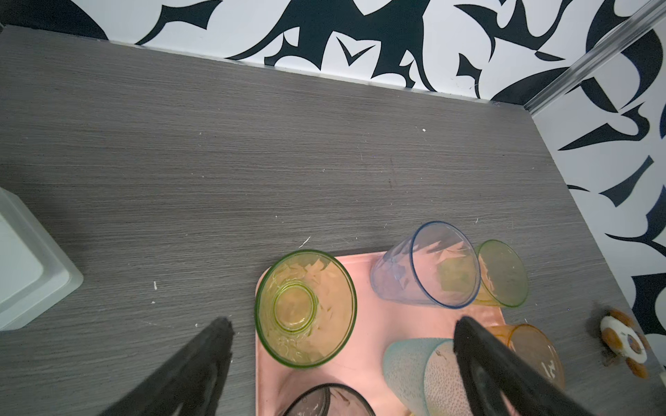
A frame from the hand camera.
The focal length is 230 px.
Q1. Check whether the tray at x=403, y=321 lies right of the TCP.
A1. yes

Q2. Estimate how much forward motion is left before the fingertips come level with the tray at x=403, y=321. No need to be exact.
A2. approximately 7 in

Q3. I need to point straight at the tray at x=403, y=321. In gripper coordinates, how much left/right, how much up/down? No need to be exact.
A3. 4 in to the right, 9 in down

